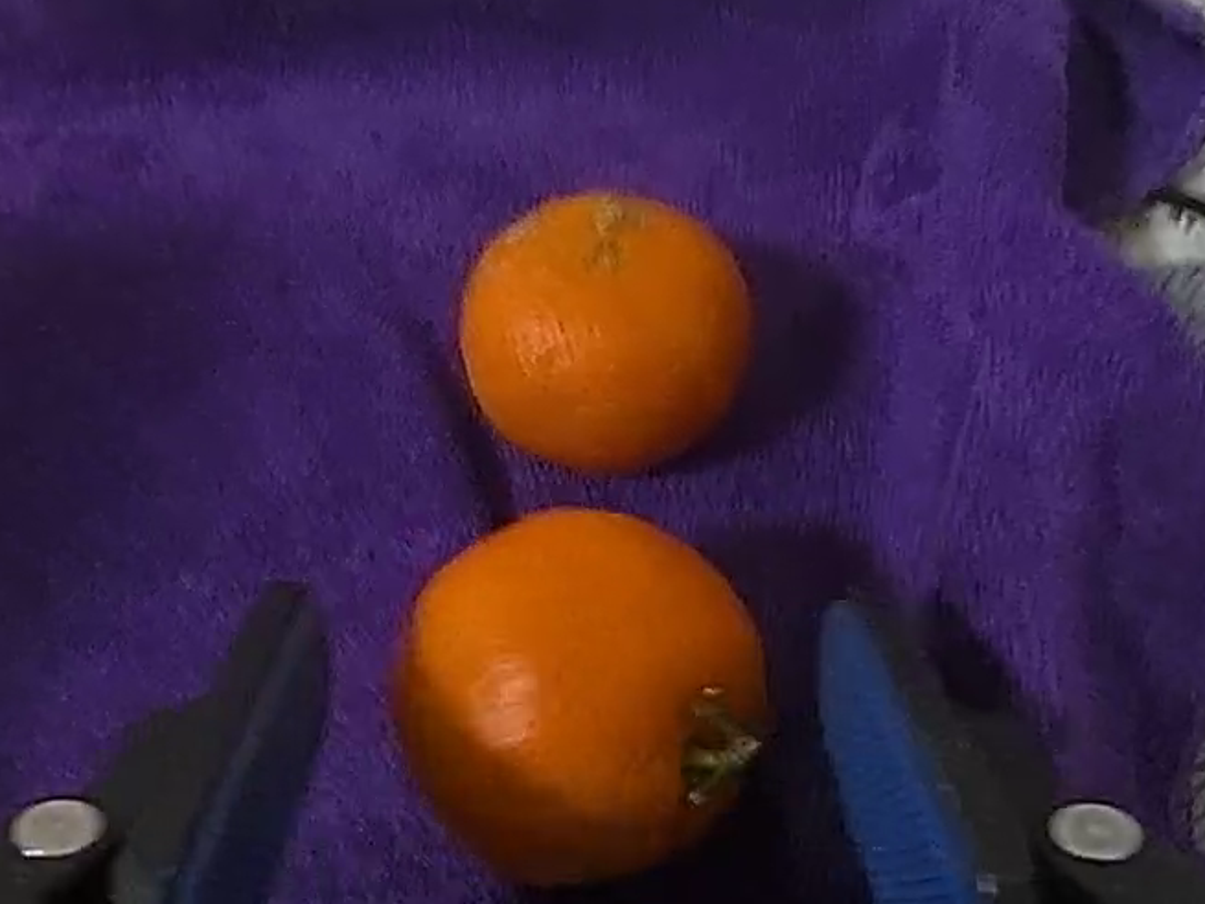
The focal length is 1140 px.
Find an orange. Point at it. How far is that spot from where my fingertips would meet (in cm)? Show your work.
Where the fingertips would meet: at (586, 636), depth ≈ 12.9 cm
Orange: at (576, 695), depth ≈ 10.4 cm
Forward = object depth − fingertip depth = 10.4 − 12.9 = -2.5 cm
Right of the fingertips ≈ -0.1 cm
Down from the fingertips ≈ -0.1 cm
Straight-line distance = √(forward² + right² + down²) = √((-2.5)² + (-0.1)² + (-0.1)²) = 2.5 cm
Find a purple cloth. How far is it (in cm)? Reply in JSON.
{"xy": [116, 238], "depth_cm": 21.3}
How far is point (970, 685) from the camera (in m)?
0.11
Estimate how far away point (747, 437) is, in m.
0.16
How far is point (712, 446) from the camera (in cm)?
16.3
